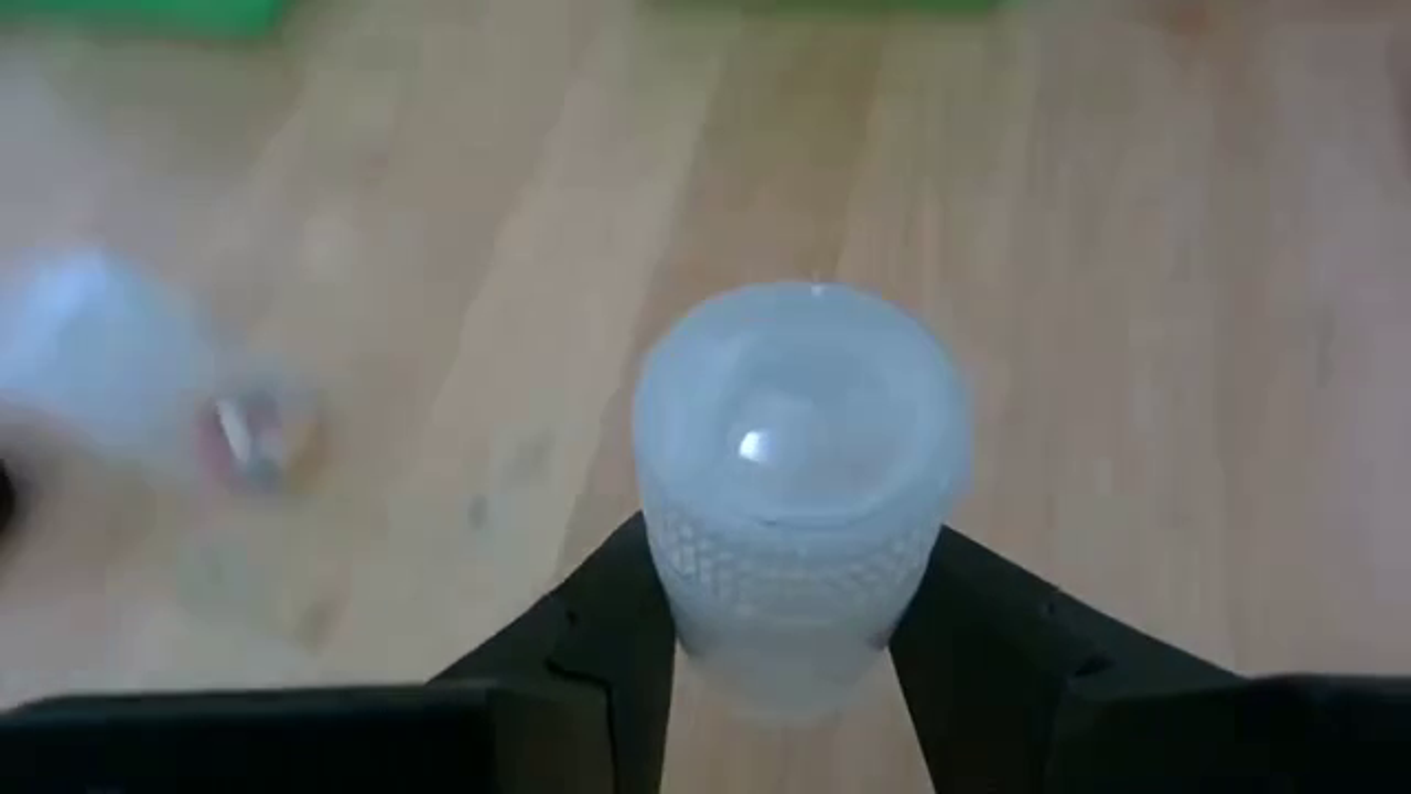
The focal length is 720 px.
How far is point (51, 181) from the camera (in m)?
0.234
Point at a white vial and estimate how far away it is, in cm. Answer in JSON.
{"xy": [799, 486], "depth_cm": 6.3}
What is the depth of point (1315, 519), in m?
0.154
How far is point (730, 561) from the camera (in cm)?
6.5
